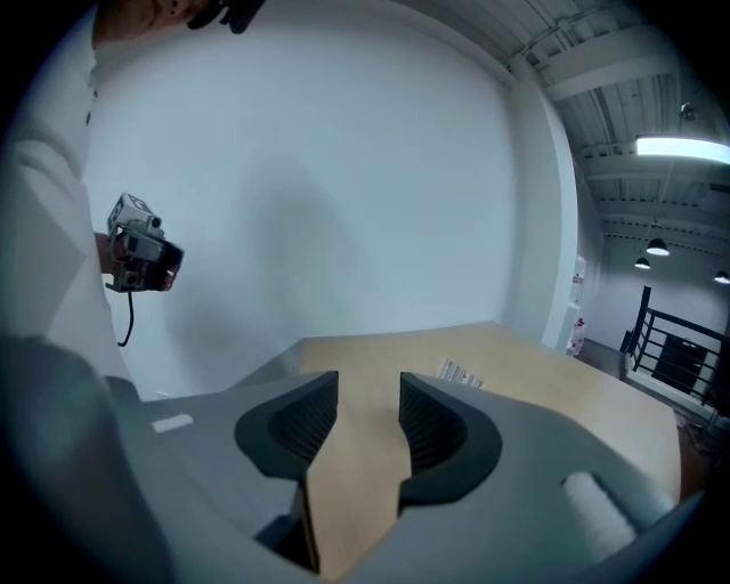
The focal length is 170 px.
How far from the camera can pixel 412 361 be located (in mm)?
503

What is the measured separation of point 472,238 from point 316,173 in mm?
703

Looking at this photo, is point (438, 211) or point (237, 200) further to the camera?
point (438, 211)

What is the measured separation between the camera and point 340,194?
20.65 inches

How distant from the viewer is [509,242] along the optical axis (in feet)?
2.59

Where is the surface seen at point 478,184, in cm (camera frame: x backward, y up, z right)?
(-66.3, 50.6, 53.6)

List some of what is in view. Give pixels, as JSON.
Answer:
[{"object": "card", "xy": [459, 372]}]

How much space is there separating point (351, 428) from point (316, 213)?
58.0cm

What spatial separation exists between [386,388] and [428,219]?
1.972 feet

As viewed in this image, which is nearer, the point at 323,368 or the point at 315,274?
the point at 323,368

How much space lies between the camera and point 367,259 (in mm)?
592

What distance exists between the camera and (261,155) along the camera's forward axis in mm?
429

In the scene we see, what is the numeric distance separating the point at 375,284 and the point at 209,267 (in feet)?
1.91

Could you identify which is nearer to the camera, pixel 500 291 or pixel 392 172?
pixel 392 172

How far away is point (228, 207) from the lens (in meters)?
0.44

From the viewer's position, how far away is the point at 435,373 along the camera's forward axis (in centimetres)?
44.3

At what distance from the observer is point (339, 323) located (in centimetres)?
60.9

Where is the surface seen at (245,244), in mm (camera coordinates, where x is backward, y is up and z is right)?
(-476, 144, -385)
